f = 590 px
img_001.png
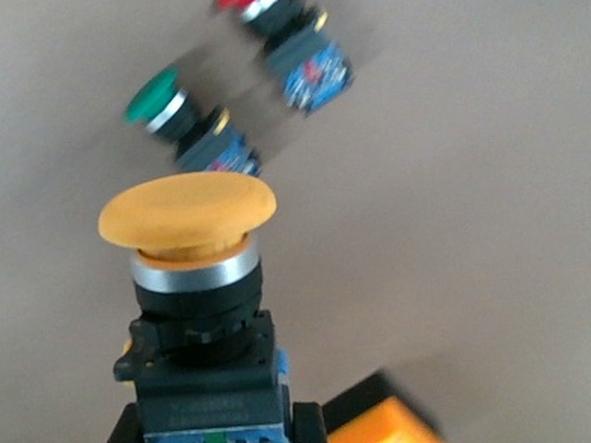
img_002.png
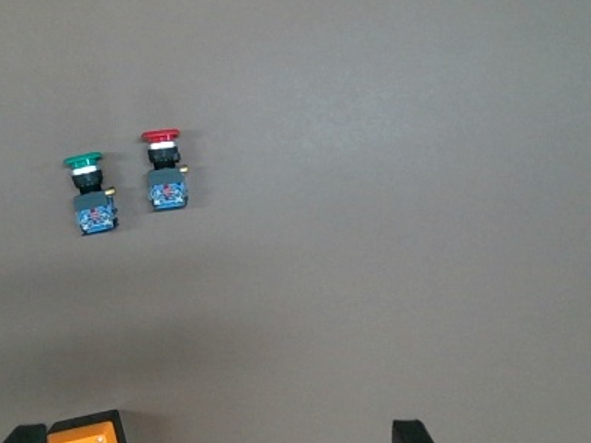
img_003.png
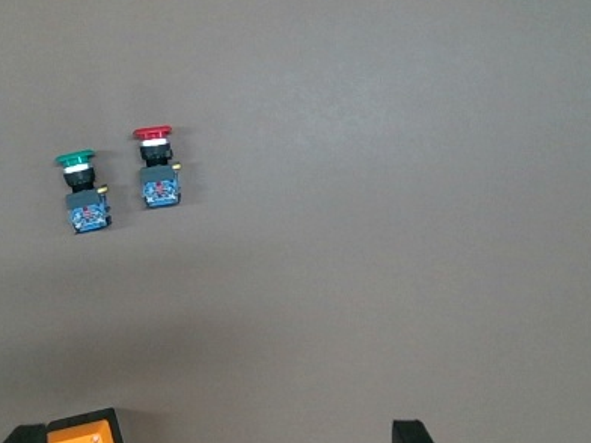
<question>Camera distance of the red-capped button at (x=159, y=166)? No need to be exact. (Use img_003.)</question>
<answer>56 cm</answer>
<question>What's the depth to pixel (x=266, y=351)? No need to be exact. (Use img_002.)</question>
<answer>62 cm</answer>
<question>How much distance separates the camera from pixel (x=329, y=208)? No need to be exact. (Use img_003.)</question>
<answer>61 cm</answer>
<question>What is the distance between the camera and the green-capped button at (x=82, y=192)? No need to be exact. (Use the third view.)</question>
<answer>56 cm</answer>
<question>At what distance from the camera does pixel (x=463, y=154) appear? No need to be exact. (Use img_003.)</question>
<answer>61 cm</answer>
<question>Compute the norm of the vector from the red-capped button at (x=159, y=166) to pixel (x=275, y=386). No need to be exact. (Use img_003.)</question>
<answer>26 cm</answer>
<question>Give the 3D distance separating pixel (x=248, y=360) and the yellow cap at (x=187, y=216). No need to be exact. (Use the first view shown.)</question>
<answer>4 cm</answer>
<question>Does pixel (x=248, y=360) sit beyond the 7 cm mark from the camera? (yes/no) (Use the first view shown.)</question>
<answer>Yes</answer>
